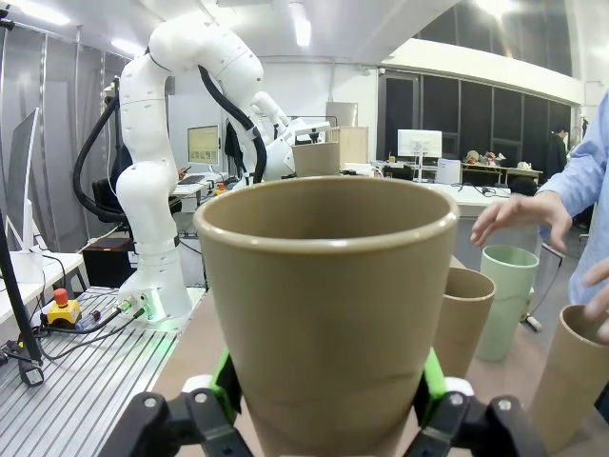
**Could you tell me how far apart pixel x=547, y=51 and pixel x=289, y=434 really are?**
Approximately 7.43 metres.

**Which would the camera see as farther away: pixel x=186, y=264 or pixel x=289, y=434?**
Pixel x=186, y=264.

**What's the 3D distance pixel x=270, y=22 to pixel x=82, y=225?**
Approximately 3.37 metres.

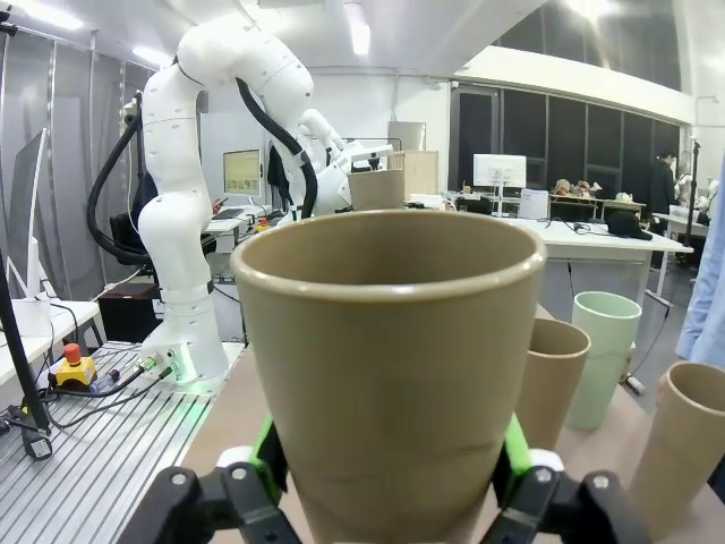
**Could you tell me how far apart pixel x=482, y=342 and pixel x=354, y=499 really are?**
Approximately 0.05 metres.

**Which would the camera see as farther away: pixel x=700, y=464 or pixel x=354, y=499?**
Pixel x=700, y=464.

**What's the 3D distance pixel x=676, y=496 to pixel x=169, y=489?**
Approximately 0.35 metres.

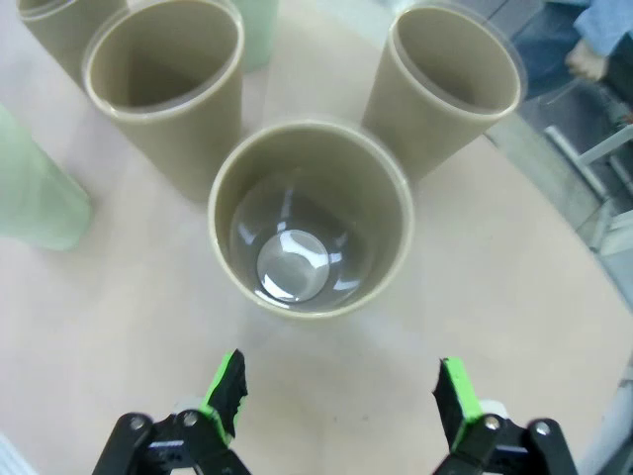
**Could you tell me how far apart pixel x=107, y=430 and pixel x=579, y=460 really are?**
Approximately 0.52 metres.

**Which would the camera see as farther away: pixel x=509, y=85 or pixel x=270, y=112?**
Pixel x=270, y=112.

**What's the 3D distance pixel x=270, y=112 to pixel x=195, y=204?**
Approximately 0.11 metres.

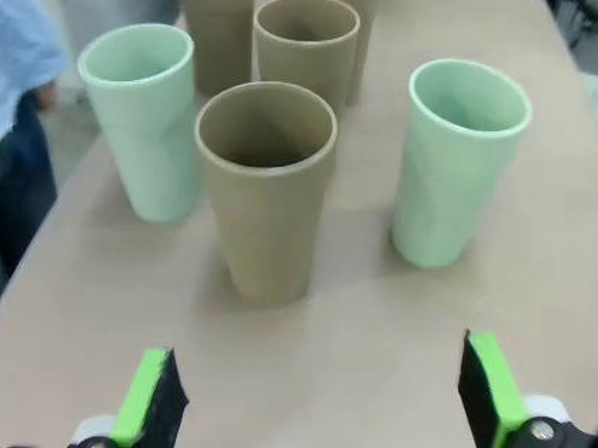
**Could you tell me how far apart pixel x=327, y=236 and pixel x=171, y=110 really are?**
Approximately 0.19 metres.

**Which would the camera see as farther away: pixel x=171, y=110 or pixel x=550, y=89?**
Pixel x=550, y=89.

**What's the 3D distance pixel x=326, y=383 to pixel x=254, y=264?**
Approximately 0.11 metres.

